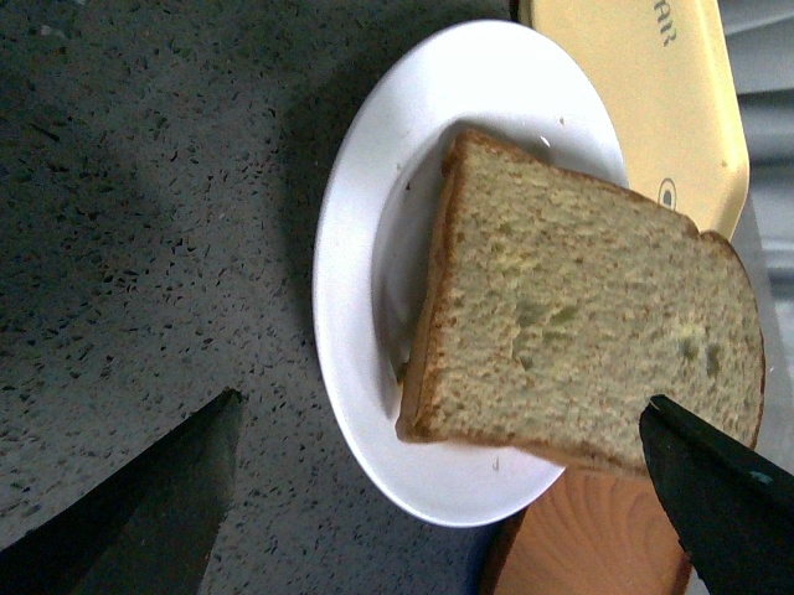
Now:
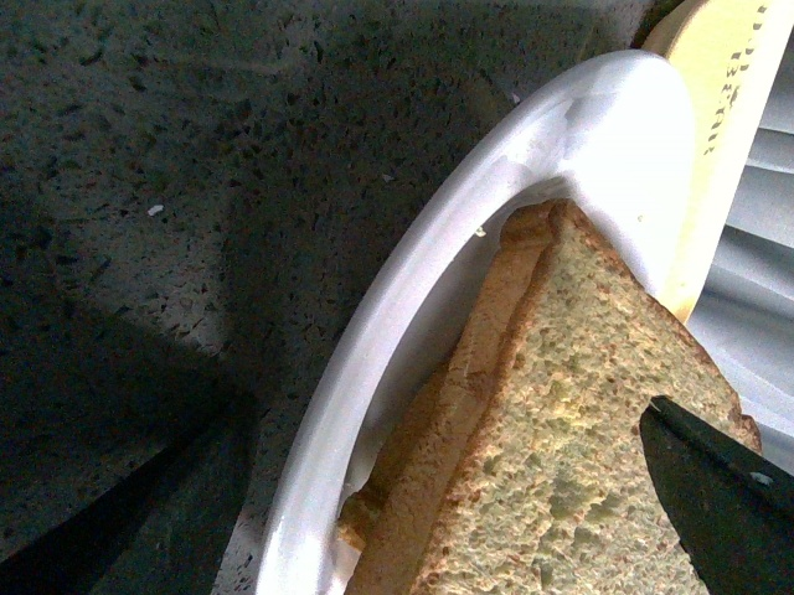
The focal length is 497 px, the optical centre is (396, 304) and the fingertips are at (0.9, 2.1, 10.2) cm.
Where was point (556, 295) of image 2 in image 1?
[476, 190]
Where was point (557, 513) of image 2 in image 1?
[524, 324]
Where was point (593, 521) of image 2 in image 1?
[557, 324]
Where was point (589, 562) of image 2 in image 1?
[562, 350]
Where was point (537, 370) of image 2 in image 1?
[476, 238]
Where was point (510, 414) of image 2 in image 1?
[464, 269]
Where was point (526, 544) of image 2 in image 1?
[503, 345]
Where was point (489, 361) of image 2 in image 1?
[440, 242]
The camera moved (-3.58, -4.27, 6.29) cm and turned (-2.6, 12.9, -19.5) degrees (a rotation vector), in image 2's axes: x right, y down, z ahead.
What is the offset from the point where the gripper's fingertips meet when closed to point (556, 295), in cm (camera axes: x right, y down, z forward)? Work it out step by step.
Match in image 1: (476, 190)
Lens distortion: small
Corrected for the turn = (476, 190) rotated by (2.6, -12.9, 19.5) degrees = (403, 183)
Parallax in x = 403 - 556 = -153 px
Pixels from centre = 403 - 396 = 7 px
Depth = (focal length * move right - pixels from centre * move ahead) / parallax = (497 * (-3.58) - 7 * 6.29) / (-153) = (-1779.26 - 44.03) / (-153) = -1823.29 / (-153) = 11.9 cm
Right of the camera = (x - centre x) * depth / focal length = (556 - 396) * 11.9 / 497 = 3.8 cm
Down from the camera = (y - centre y) * depth / focal length = (295 - 304) * 11.9 / 497 = -0.2 cm
Offset = (right, down, depth) - fingertips = (3.8, -0.2, 11.9) - (0.9, 2.1, 10.2) = (2.9, -2.3, 1.7) cm
Between the fingers? no
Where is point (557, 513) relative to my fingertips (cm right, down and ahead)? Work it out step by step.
Match in image 1: (524, 324)
Lens distortion: small
Corrected for the turn = (524, 324) rotated by (2.6, -12.9, 19.5) degrees = (402, 323)
Parallax in y = 323 - 513 = -190 px
Pixels from centre = 323 - 304 = 19 px
Depth = (focal length * move down - pixels from centre * move ahead) / parallax = (497 * (-4.27) - 19 * 6.29) / (-190) = (-2122.19 - 119.51) / (-190) = -2241.7 / (-190) = 11.8 cm
Right of the camera = (x - centre x) * depth / focal length = (557 - 396) * 11.8 / 497 = 3.8 cm
Down from the camera = (y - centre y) * depth / focal length = (513 - 304) * 11.8 / 497 = 5.0 cm
Offset = (right, down, depth) - fingertips = (3.8, 5.0, 11.8) - (0.9, 2.1, 10.2) = (2.9, 2.9, 1.6) cm
Between the fingers? no
